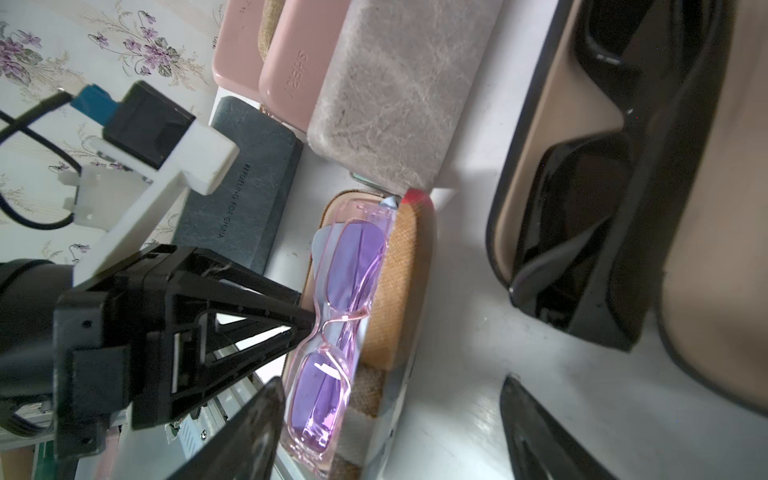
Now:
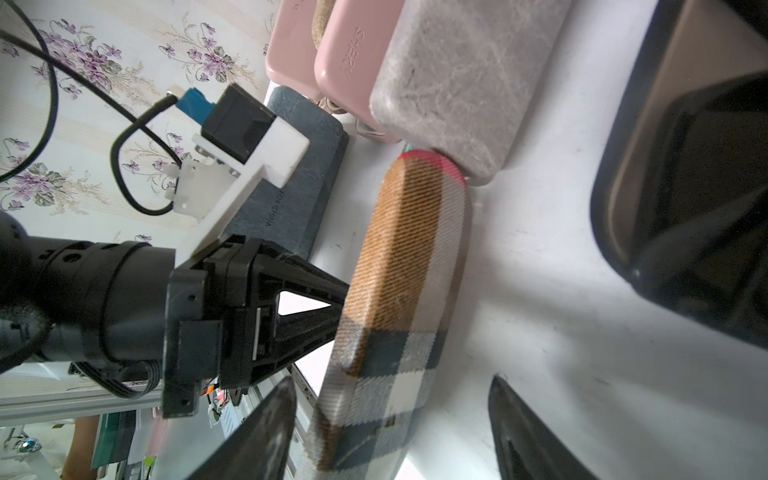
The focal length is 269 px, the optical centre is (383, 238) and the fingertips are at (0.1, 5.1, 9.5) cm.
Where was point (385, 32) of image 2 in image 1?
[327, 56]
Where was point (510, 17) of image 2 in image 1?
[431, 61]
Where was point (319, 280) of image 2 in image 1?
[254, 296]
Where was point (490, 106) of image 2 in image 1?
[417, 138]
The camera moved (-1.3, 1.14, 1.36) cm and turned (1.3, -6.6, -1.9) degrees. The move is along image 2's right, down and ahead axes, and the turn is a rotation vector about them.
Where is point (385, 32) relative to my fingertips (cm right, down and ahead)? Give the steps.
Match in image 1: (327, 56)
Lens distortion: small
Corrected for the turn = (327, 56) rotated by (-1.3, 6.6, 1.9) degrees = (365, 66)
Parallax in y = 66 - 32 = 34 px
Pixels from centre = 66 - 238 = -172 px
Depth = (focal length · move down - pixels from centre · move ahead) / parallax = (269 · 1.14 - (-172) · 1.36) / 34 = (306.66 - (-233.92)) / 34 = 540.58 / 34 = 15.9 cm
Right of the camera ≈ 0.1 cm
Down from the camera ≈ -11.4 cm
Offset = (right, down, depth) - fingertips = (0.1, -11.4, 15.9) - (0.1, 5.1, 9.5) = (0.0, -16.5, 6.4) cm
If I closed now, would that point be between the fingertips? no
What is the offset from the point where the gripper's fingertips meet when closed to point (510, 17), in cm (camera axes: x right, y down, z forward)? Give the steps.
Match in image 1: (431, 61)
Lens distortion: small
Corrected for the turn = (431, 61) rotated by (-1.3, 6.6, 1.9) degrees = (469, 67)
Parallax in y = 67 - 17 = 50 px
Pixels from centre = 67 - 238 = -171 px
Depth = (focal length · move down - pixels from centre · move ahead) / parallax = (269 · 1.14 - (-171) · 1.36) / 50 = (306.66 - (-232.56)) / 50 = 539.22 / 50 = 10.8 cm
Right of the camera ≈ 5.1 cm
Down from the camera ≈ -8.3 cm
Offset = (right, down, depth) - fingertips = (5.1, -8.3, 10.8) - (0.1, 5.1, 9.5) = (5.0, -13.4, 1.3) cm
If I closed now, would that point be between the fingertips? no
